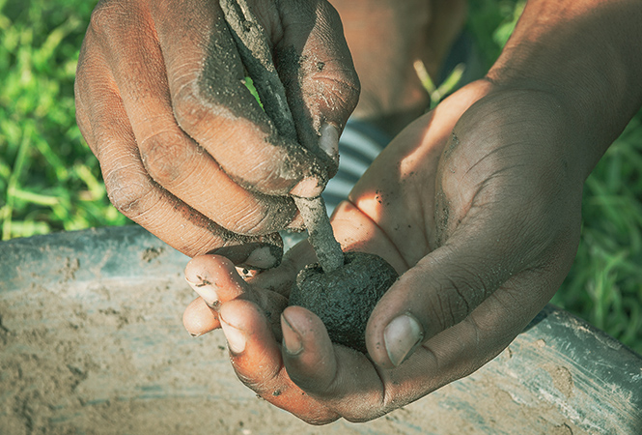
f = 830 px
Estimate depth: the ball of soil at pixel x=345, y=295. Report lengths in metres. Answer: 0.28
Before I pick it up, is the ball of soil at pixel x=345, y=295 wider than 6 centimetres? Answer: no
